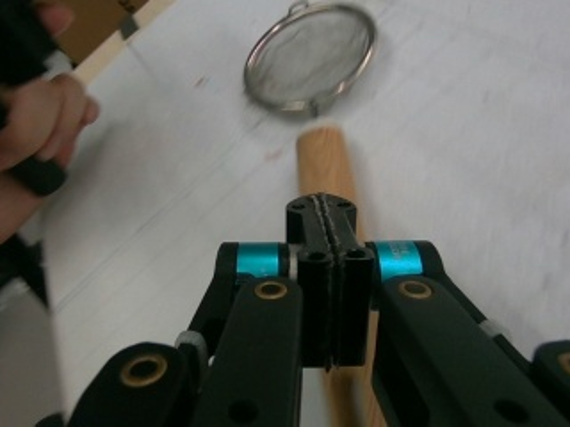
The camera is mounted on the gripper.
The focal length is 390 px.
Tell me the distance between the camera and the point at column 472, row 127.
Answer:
5.9 inches.
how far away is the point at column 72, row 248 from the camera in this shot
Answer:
9.1 inches.
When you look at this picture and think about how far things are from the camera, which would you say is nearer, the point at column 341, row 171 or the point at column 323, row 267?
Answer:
The point at column 323, row 267.
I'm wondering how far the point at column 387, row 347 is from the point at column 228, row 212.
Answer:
5.0 inches.
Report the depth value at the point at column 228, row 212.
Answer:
7.3 inches.
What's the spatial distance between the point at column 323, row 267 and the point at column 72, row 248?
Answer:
8.2 inches.
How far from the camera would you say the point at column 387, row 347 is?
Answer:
2.7 inches.
